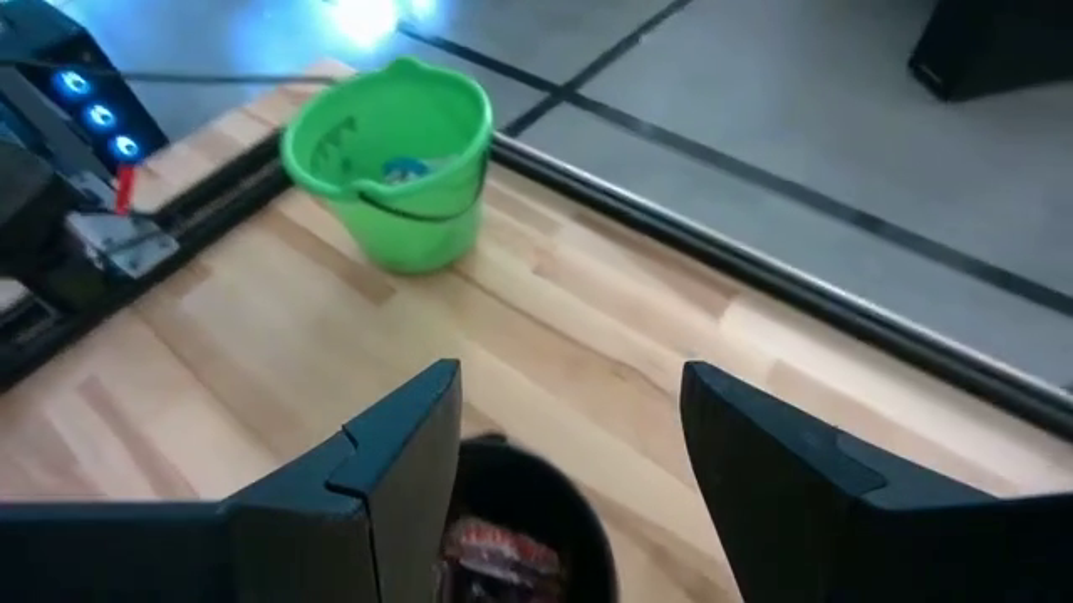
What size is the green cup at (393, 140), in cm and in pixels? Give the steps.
True span ≈ 17.3 cm
Opposite edges: (337, 84), (478, 225)
Span in pixels = sqrt((478 - 337)^2 + (225 - 84)^2) = 199 px
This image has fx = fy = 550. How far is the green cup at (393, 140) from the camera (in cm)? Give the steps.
Depth = focal length * true span / span in pixels = 550 * 17.3 / 199 = 47.8 cm
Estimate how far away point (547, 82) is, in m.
2.14
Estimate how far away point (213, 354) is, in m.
0.47
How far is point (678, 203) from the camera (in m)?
1.70
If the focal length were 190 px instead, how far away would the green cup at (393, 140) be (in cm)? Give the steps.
Depth = focal length * true span / span in pixels = 190 * 17.3 / 199 = 16.5 cm
